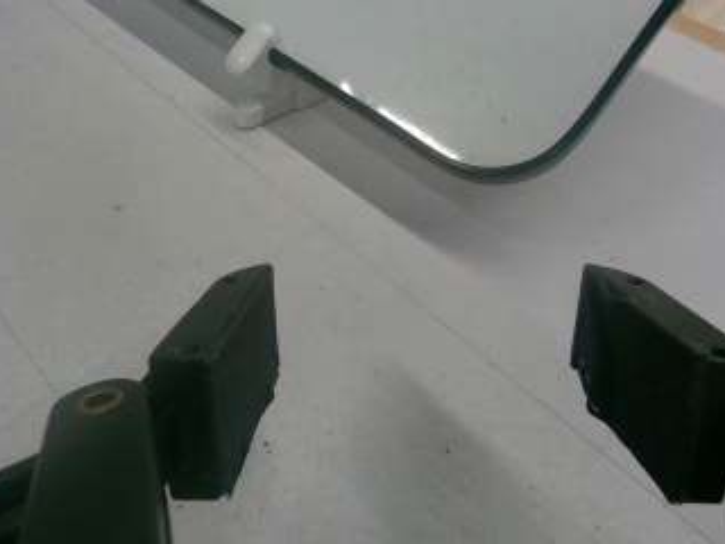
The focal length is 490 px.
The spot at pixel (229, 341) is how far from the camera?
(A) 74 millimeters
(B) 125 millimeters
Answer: (A)
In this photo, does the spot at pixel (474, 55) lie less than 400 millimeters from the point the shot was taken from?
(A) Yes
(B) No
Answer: (A)
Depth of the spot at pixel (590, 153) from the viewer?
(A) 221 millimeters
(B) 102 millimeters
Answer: (A)
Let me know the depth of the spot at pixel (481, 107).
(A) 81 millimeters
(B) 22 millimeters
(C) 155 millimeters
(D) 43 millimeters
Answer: (C)
